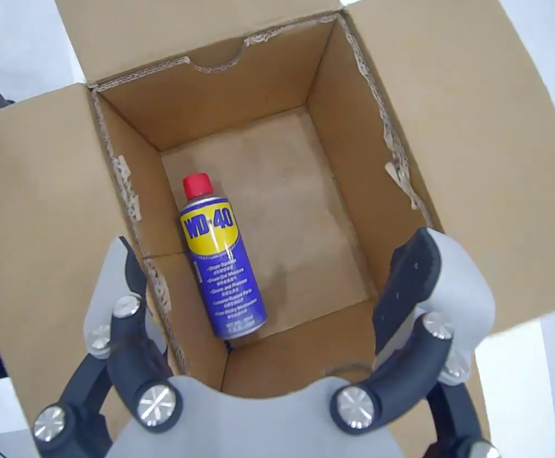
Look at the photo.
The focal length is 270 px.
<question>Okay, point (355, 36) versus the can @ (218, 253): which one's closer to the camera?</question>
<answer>Point (355, 36)</answer>
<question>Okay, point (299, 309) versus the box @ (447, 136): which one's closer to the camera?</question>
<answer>The box @ (447, 136)</answer>
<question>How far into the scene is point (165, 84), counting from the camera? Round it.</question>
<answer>23 centimeters</answer>
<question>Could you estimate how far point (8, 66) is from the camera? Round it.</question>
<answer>45 centimeters</answer>
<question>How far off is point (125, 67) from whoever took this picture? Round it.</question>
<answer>20 centimeters</answer>
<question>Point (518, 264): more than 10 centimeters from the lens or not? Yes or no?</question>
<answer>Yes</answer>
